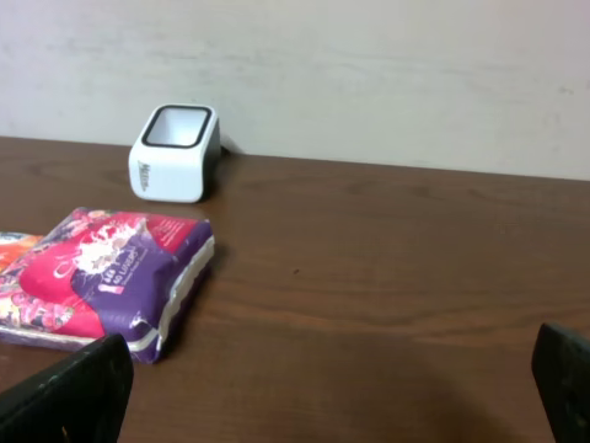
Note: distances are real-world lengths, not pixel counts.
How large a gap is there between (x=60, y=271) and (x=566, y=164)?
63.1cm

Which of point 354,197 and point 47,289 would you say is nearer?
point 47,289

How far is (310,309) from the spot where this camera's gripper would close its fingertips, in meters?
0.248

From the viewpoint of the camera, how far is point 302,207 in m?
0.484

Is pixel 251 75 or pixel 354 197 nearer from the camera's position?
pixel 354 197

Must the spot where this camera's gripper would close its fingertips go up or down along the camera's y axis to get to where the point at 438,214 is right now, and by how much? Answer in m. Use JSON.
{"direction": "up", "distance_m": 0.043}

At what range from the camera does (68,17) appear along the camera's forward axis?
1.824 feet

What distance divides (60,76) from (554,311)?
0.691m

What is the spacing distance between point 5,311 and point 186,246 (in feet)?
0.407

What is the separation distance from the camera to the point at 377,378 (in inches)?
11.02

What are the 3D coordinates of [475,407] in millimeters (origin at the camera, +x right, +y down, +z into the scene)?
(121, 125, 259)

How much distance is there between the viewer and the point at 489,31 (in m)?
0.481

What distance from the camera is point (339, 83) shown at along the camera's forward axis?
21.40 inches

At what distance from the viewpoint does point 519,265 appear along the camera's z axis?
390mm

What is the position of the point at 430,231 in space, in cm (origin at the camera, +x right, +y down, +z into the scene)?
(15.4, 1.2, 44.0)

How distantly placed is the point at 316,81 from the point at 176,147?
211 millimetres

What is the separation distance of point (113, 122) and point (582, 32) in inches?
25.87

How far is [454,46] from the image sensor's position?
1.626 ft

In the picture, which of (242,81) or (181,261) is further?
(242,81)

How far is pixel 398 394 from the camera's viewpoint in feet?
0.883

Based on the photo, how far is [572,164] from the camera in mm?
551

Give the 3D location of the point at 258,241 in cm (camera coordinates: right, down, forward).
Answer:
(-3.7, 2.1, 42.3)

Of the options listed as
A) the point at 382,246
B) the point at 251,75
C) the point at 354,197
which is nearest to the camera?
the point at 382,246

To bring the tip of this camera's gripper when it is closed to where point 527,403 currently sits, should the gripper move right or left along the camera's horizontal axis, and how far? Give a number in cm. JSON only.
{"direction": "right", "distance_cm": 15.3}

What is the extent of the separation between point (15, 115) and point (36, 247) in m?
0.434

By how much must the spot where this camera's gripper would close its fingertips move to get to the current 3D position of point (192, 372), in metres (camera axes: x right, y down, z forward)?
(-0.079, 0.072, 0.192)

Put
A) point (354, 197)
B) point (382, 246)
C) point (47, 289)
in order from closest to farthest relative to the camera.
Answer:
point (47, 289)
point (382, 246)
point (354, 197)
